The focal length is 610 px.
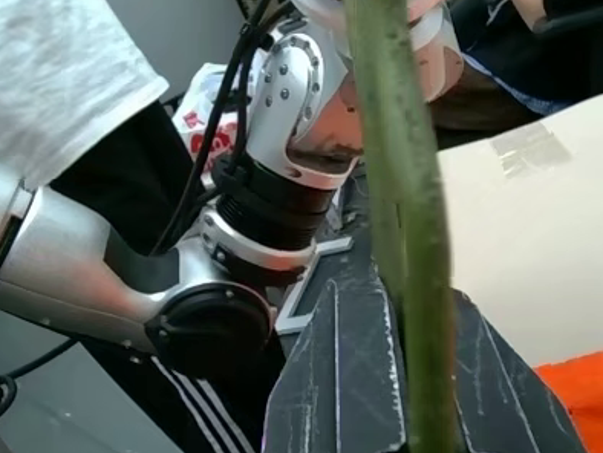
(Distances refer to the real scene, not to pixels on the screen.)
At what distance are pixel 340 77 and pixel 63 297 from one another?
0.185 m

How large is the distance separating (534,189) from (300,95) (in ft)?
1.082

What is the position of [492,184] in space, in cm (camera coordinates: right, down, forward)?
(18.2, -4.0, 56.6)

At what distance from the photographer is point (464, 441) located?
59 mm

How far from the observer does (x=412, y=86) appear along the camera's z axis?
0.062 m

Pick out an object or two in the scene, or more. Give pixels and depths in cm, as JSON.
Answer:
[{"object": "white shirt", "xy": [2, 52], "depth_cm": 74.5}]

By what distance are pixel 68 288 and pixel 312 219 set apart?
0.433 ft

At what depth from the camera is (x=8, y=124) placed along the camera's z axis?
75.2cm

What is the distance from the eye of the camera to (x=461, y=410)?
0.062 meters

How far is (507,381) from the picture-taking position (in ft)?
0.215

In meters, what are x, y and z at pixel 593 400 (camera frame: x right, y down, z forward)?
(0.154, 0.092, 0.304)

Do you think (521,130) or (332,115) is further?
(521,130)

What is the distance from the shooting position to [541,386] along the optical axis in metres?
0.066

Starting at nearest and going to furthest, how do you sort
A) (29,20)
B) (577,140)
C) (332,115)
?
(332,115) → (577,140) → (29,20)

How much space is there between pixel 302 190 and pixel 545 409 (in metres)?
0.247

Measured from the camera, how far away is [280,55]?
0.277 meters

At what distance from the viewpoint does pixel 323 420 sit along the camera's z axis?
2.41 inches

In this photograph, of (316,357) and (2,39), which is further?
(2,39)
